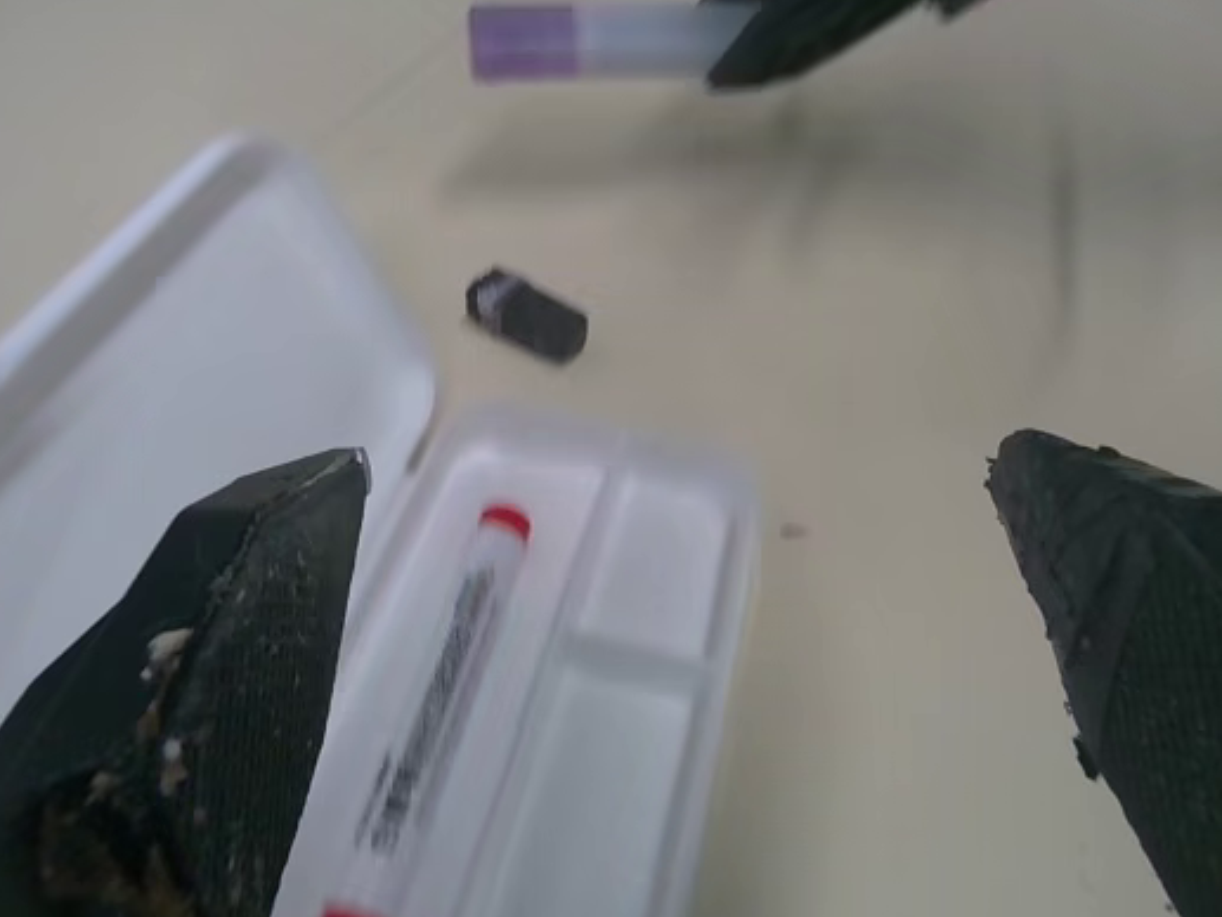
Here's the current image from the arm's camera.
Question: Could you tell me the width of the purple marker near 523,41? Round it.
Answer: 2 centimeters

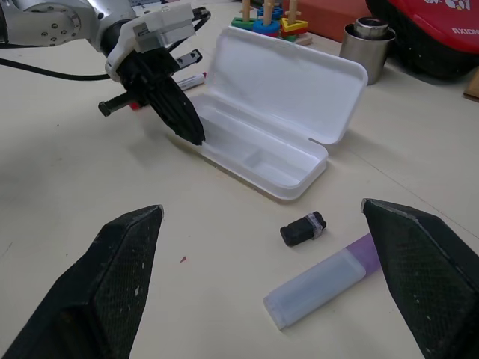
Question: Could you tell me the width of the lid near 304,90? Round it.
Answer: 9 centimeters

